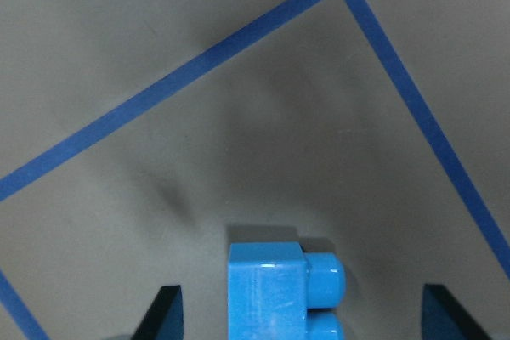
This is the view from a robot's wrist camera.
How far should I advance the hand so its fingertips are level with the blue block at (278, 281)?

about 0.9 in

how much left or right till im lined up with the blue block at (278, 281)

left: 0.4 in

